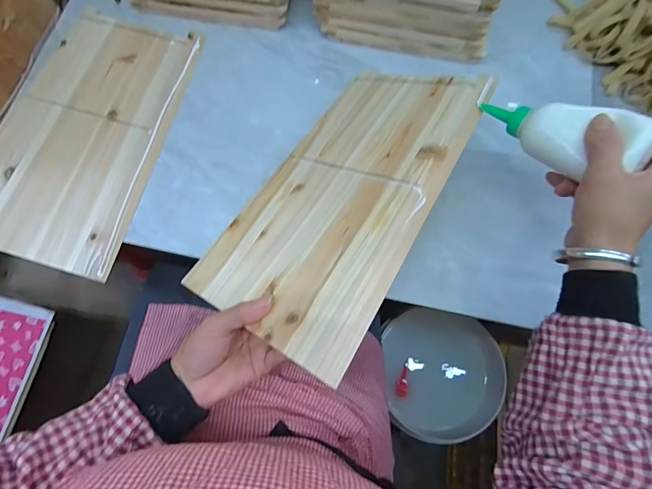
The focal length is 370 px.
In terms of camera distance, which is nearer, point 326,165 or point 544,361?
point 544,361

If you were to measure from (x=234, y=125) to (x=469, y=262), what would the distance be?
0.365 m

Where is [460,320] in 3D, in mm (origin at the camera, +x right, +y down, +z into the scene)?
(281, 159, 780)

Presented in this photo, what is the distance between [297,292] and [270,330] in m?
0.043

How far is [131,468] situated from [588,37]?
731mm

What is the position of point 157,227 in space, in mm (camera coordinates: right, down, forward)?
(-213, -21, 471)

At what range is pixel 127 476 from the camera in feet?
0.714

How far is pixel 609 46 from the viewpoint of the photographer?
0.534m

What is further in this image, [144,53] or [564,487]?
[144,53]

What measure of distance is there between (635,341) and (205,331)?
14.01 inches

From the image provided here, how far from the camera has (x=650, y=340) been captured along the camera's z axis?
28.7 centimetres

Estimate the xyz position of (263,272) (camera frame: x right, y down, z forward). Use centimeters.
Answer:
(-6.4, 2.9, 38.4)

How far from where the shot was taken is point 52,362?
80.1 cm

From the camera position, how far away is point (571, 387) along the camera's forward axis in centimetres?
28.8

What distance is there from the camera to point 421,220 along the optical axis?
35.7 centimetres

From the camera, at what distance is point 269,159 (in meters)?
0.508

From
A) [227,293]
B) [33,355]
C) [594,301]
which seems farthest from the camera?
[33,355]

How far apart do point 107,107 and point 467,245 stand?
0.509 metres

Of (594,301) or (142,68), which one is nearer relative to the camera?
(594,301)

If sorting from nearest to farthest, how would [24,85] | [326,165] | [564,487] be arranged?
1. [564,487]
2. [326,165]
3. [24,85]

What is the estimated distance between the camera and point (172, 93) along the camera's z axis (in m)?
0.519

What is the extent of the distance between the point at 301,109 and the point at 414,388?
0.596 meters

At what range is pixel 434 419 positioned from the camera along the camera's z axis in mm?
733
